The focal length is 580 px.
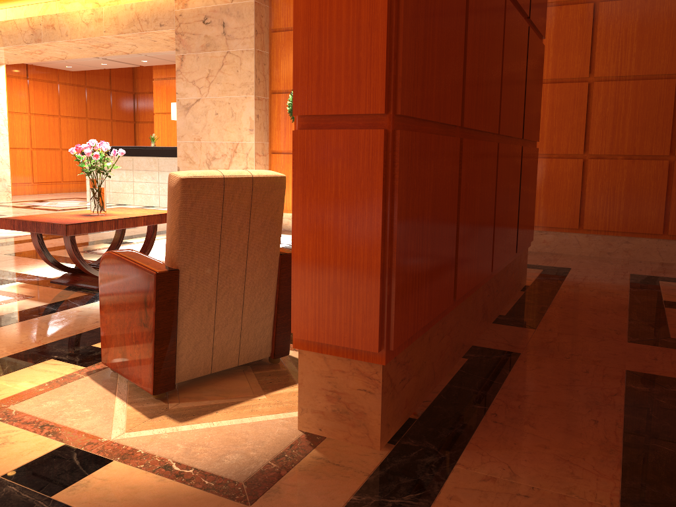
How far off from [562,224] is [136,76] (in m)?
13.4

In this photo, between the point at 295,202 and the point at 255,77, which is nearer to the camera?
the point at 295,202

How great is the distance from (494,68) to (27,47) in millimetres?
9255

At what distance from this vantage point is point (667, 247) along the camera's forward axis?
6.00 metres

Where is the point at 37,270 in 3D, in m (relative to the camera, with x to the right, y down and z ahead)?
(-2.61, 0.35, 5.10)

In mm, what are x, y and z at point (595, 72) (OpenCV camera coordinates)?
(2685, -1644, 6094)

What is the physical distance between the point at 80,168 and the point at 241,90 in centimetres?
890

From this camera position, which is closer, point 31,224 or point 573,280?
point 31,224

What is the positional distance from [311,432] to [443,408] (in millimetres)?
588

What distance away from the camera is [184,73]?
8113 mm

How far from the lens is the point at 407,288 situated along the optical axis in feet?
6.89

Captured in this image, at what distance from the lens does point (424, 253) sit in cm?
224

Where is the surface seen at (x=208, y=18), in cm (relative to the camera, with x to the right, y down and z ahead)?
(-173, -284, 783)

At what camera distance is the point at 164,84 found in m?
13.7

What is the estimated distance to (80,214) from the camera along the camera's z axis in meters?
4.69

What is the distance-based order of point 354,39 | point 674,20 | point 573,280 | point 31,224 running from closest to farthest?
point 354,39 → point 31,224 → point 573,280 → point 674,20

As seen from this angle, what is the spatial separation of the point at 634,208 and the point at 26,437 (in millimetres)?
5846

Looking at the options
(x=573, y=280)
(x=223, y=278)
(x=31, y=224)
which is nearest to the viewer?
(x=223, y=278)

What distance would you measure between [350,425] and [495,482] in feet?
1.73

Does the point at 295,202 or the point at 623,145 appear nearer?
the point at 295,202

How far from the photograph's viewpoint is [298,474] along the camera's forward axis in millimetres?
1906

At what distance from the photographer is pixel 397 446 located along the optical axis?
210 centimetres

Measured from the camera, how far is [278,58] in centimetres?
778
